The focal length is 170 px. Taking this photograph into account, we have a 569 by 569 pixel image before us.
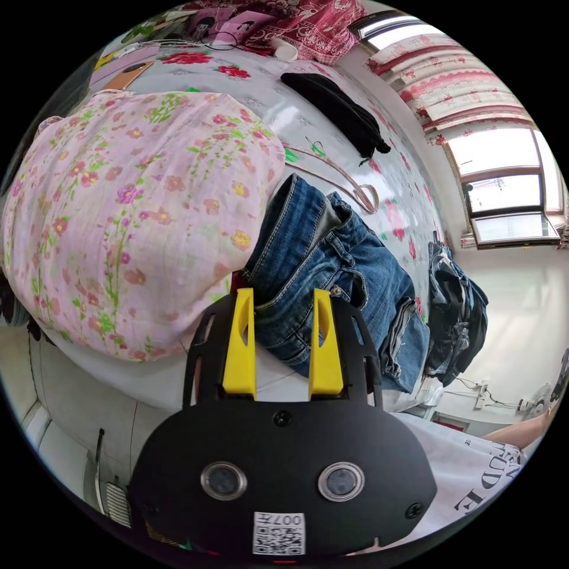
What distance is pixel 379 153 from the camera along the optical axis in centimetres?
51.9

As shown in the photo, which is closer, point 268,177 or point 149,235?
point 149,235

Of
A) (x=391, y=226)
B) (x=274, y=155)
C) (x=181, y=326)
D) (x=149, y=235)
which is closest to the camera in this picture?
(x=149, y=235)

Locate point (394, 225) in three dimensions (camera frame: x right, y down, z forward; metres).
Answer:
(0.382, -0.225, 0.491)

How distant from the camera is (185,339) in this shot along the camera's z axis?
13.7 cm

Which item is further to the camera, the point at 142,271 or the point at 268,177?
the point at 268,177

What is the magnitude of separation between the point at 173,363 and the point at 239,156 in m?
0.231

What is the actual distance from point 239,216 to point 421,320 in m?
0.717

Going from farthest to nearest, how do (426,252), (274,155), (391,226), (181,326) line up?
(426,252) → (391,226) → (274,155) → (181,326)

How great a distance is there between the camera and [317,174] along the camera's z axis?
29.2 cm

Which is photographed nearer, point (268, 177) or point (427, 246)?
point (268, 177)

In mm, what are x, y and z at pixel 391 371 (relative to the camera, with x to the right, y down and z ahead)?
(321, 248, 412)

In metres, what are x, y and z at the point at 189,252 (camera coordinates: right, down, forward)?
(-0.068, -0.026, 0.105)

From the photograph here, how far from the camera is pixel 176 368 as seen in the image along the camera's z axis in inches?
6.18

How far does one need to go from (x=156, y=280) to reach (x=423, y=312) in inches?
37.24

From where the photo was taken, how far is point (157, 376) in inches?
5.68

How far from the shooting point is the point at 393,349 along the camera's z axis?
0.446 meters

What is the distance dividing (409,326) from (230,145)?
0.672 metres

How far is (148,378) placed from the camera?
0.138m

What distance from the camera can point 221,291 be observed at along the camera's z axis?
158 millimetres

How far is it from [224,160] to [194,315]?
0.463 ft

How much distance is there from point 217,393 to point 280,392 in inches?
8.50

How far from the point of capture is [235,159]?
12.6 centimetres
